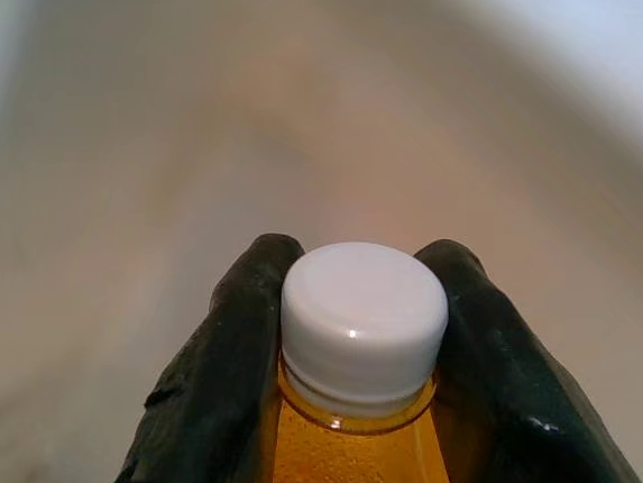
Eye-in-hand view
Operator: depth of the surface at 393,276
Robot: From the lens, the surface at 393,276 is about 7.6 centimeters away.
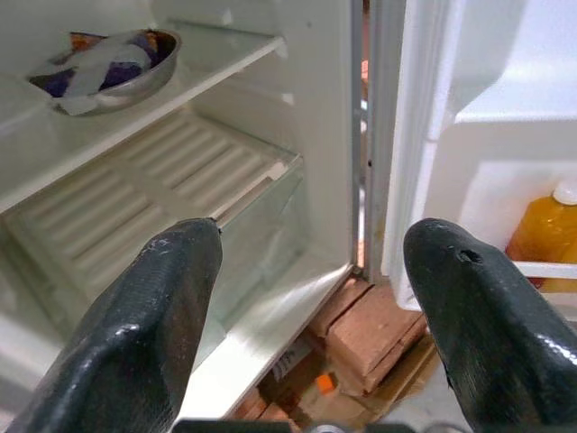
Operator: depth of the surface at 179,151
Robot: From the lens, the surface at 179,151 is about 57.2 centimeters away.
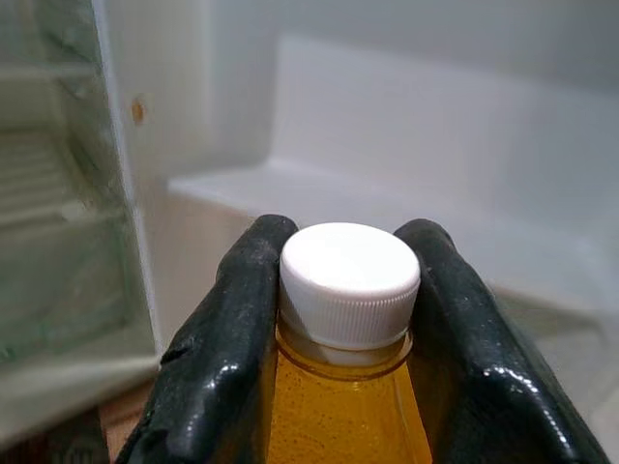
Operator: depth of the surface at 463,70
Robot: From the lens, the surface at 463,70 is about 24.6 centimeters away.
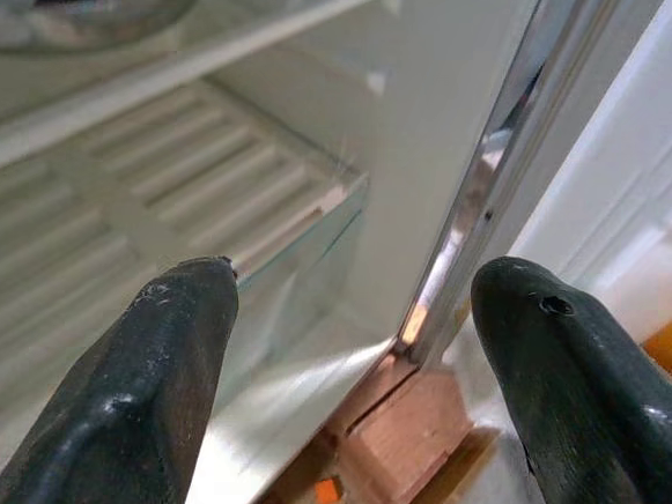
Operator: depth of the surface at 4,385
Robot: From the lens, the surface at 4,385 is about 26.9 centimeters away.
